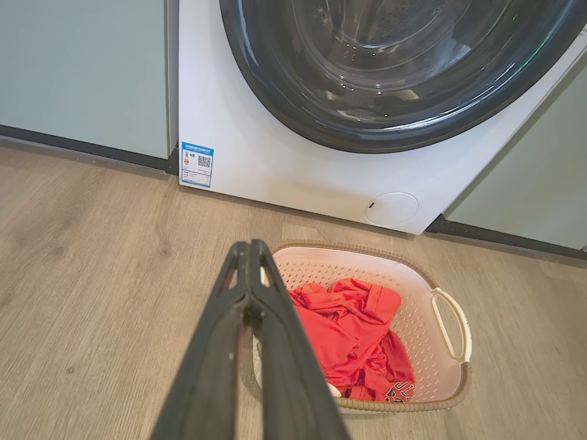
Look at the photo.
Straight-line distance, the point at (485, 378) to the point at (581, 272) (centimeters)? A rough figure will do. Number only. 58
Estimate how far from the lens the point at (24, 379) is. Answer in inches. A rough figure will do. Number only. 15
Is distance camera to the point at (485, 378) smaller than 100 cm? Yes
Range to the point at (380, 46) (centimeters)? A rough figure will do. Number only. 48
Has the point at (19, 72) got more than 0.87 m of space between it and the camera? No
